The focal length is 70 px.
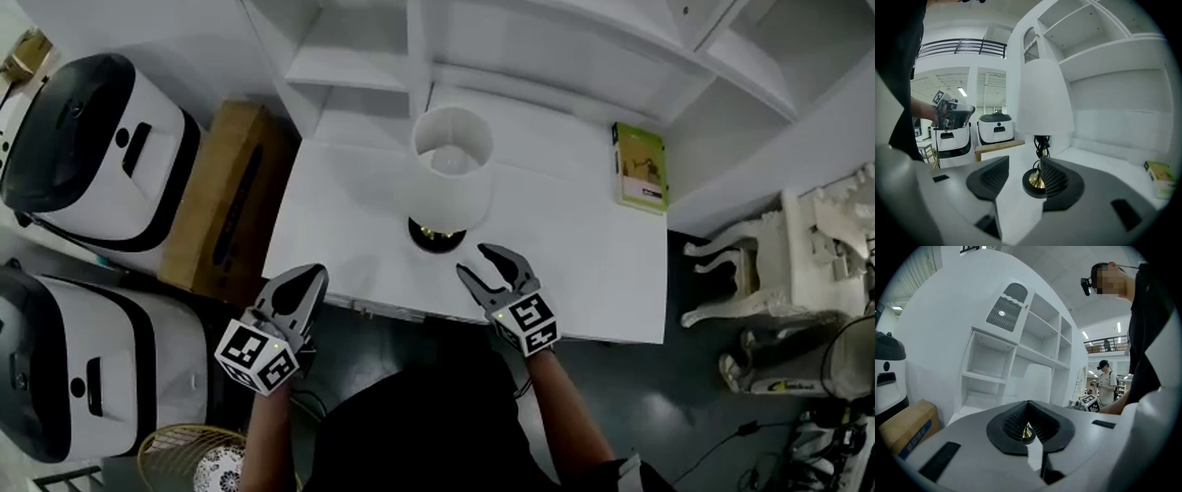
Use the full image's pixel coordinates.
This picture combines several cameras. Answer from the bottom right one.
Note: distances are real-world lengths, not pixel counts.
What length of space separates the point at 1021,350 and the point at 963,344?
0.413m

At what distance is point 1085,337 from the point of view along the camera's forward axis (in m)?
3.598

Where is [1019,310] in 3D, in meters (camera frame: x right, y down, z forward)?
(-0.065, -0.422, 0.446)

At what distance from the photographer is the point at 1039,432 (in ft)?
0.257

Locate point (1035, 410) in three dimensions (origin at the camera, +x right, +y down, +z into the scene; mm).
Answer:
(9, 57, 90)

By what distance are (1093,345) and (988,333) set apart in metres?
5.264

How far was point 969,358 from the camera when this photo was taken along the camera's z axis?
1.233 feet

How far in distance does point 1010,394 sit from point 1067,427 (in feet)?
2.354

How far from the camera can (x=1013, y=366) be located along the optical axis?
0.708 meters

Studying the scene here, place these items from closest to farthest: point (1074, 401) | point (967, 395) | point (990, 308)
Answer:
point (990, 308) → point (967, 395) → point (1074, 401)

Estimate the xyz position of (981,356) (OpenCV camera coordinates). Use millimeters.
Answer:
(-390, -100, 540)

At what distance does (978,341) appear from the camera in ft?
1.450

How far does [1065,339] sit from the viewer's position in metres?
0.785

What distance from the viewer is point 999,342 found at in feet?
1.434

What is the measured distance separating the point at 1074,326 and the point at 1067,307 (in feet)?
8.419

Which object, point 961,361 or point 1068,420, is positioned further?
point 961,361

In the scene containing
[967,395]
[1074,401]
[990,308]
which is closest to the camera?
[990,308]

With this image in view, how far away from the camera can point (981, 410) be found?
41.4 cm

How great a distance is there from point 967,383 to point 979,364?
0.579ft

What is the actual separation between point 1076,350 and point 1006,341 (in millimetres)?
1605

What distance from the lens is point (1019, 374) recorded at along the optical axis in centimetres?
74.5

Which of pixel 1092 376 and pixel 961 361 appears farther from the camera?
pixel 1092 376

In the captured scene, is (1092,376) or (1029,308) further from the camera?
(1092,376)
